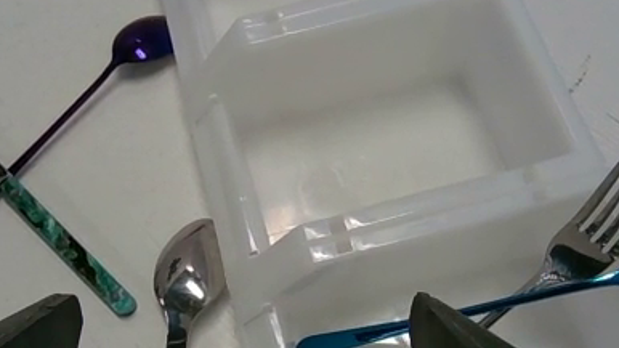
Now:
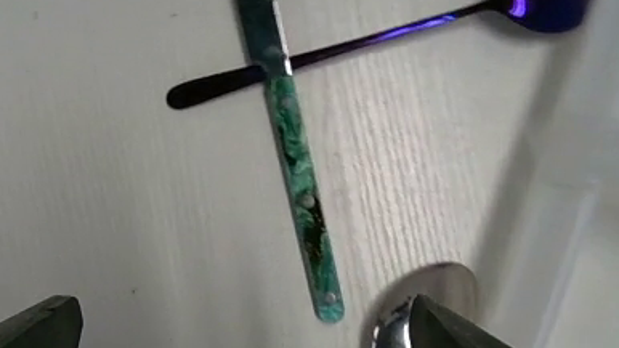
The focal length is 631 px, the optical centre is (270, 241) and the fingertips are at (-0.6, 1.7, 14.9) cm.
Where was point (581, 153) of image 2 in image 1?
[200, 92]
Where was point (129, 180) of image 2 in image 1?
out of view
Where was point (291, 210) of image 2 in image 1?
[59, 257]
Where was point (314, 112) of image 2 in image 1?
[43, 190]
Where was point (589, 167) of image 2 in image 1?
[206, 93]
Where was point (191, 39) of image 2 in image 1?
out of view
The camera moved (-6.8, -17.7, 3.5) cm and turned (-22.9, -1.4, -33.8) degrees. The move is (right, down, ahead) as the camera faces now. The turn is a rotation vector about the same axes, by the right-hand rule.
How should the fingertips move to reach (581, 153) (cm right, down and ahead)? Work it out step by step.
Same point in image 1: (200, 92)
Lens distortion: small
With the camera's turn undone = (200, 92) rotated by (22.9, 1.4, 33.8) degrees = (400, -217)
Parallax in y = -217 - 153 = -370 px
Pixels from centre = -217 - 241 = -458 px
Depth = (focal length * move down - pixels from centre * move ahead) / parallax = (631 * (-17.7) - (-458) * 3.5) / (-370) = (-11168.7 - (-1603)) / (-370) = -9565.7 / (-370) = 25.9 cm
Right of the camera: about 12.9 cm
Down from the camera: about -3.7 cm
Offset = (right, down, depth) - fingertips = (12.9, -3.7, 25.9) - (-0.6, 1.7, 14.9) = (13.5, -5.4, 11.0) cm
Between the fingers? no
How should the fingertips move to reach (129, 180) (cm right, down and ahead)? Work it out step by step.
Same point in image 1: out of view, so can't triangulate
Estimated depth: about 29.9 cm
Right of the camera = (x - centre x) * depth / focal length = (129 - 270) * 29.9 / 631 = -6.7 cm
Down from the camera = (y - centre y) * depth / focal length = (180 - 241) * 29.9 / 631 = -2.9 cm
Offset = (right, down, depth) - fingertips = (-6.7, -2.9, 29.9) - (-0.6, 1.7, 14.9) = (-6.1, -4.6, 15.0) cm
Between the fingers? no
